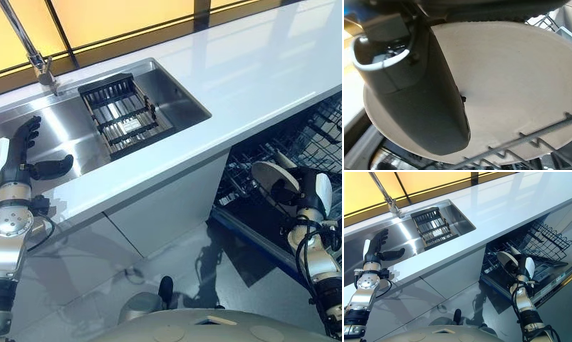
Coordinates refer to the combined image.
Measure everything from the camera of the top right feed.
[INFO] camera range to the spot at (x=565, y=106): 14.6 centimeters
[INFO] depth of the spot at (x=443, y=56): 6.6 centimeters
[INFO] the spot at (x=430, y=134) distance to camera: 7.9 centimeters
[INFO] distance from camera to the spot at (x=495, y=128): 19.0 centimeters
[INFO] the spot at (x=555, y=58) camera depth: 11.0 centimeters
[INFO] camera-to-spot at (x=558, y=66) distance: 11.6 centimeters
